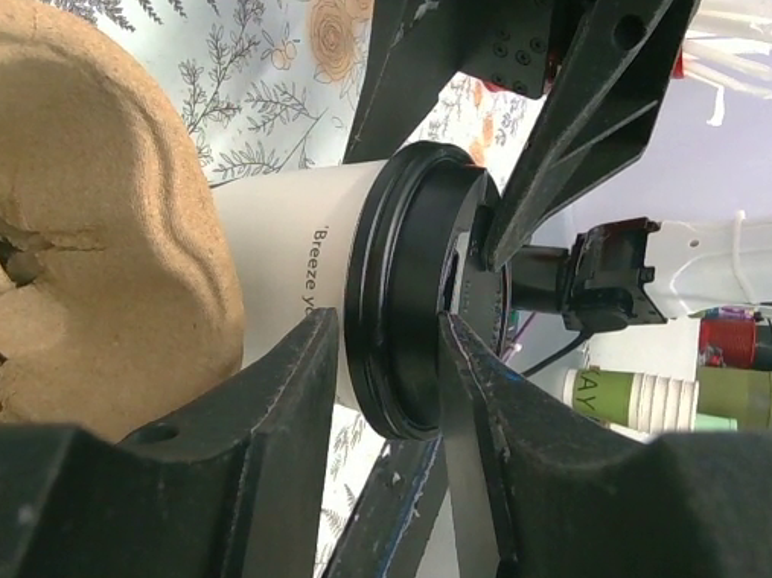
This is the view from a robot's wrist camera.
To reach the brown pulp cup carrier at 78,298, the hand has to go left.
